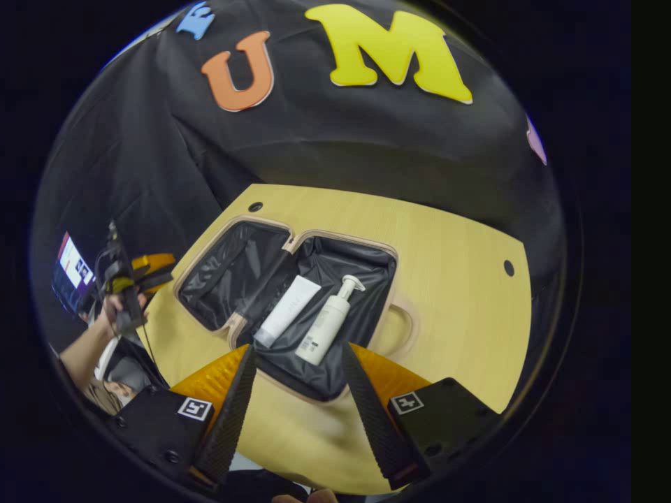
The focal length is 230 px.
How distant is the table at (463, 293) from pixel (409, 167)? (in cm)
Around 42.4 cm, point to point.
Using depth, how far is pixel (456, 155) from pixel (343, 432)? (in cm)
They're about 77.8 cm apart.
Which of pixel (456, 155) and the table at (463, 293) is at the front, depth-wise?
Going with the table at (463, 293).
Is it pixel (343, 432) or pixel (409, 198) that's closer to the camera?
Going with pixel (343, 432).
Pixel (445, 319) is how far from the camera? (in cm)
About 41.5 cm from the camera.
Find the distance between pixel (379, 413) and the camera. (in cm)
It's 6.9 cm away.
